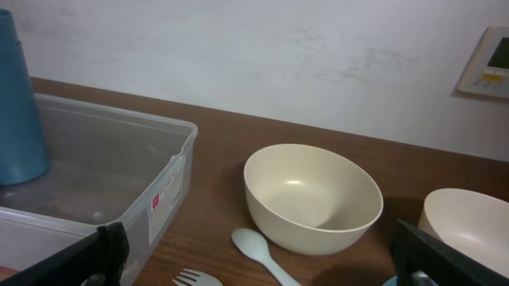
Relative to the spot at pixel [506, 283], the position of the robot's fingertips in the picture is higher.
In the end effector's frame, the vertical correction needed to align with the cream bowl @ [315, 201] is 16.4 cm down.
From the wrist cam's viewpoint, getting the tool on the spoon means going down.
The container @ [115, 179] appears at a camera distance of 36.3 cm.
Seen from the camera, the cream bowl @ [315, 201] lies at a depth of 37.7 cm.
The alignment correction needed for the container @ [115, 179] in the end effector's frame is 19.5 cm left and 12.9 cm down.
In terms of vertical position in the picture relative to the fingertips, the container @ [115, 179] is further up.
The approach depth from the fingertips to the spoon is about 14.7 cm.
